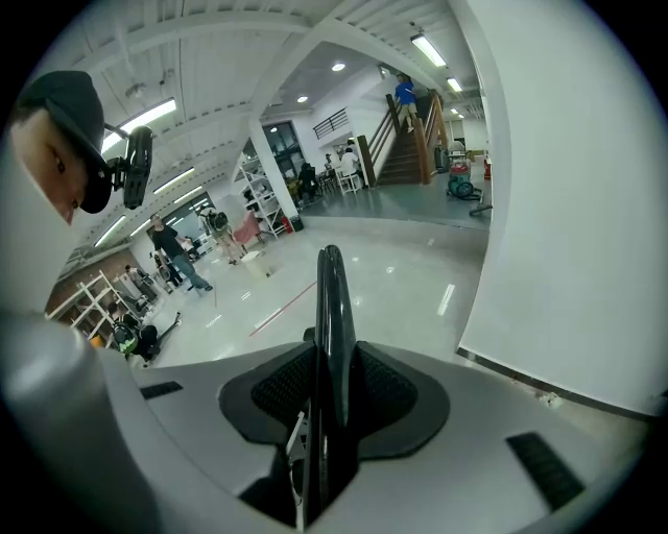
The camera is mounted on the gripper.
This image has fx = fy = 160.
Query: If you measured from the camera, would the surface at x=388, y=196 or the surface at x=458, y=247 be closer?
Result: the surface at x=458, y=247
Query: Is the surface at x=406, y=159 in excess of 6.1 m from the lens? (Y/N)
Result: N
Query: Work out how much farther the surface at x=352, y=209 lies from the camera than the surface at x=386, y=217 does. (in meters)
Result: 0.75 m
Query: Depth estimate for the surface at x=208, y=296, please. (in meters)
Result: 2.42 m
